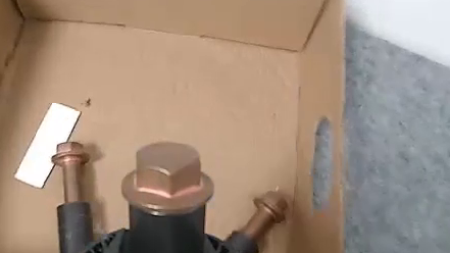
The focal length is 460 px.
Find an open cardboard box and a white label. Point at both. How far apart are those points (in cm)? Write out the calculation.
Open cardboard box: at (317, 158), depth ≈ 27.9 cm
White label: at (48, 158), depth ≈ 26.4 cm
Offset across the image ≈ 15.9 cm
Depth offset = 27.9 − 26.4 = 1.5 cm
Distance = √(offset across the image² + depth offset²) = √(15.9² + 1.5²) = 16.0 cm
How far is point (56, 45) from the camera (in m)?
0.29
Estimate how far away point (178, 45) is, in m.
0.30
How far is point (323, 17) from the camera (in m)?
0.26
